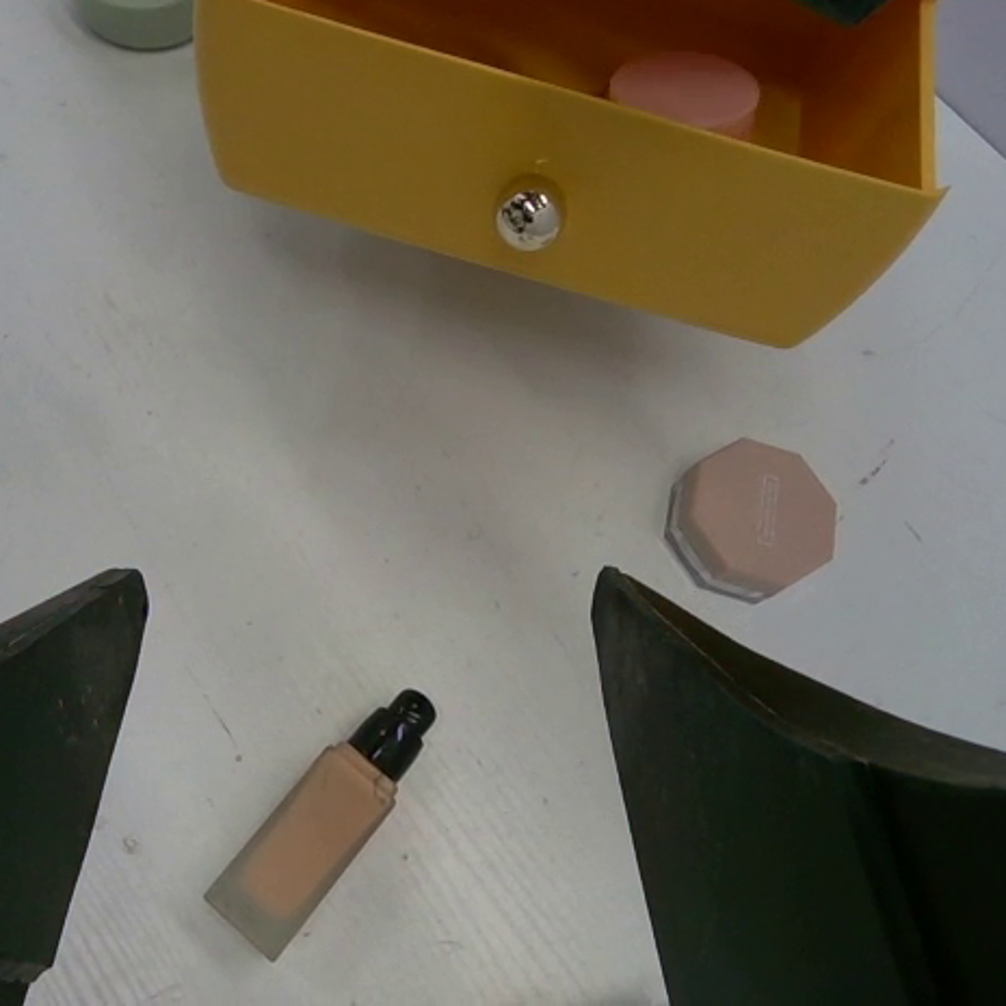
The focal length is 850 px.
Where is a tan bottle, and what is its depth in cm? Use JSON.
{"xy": [308, 842], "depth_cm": 28.4}
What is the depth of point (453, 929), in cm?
30.8
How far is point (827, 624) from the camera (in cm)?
37.1
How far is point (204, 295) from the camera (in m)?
0.399
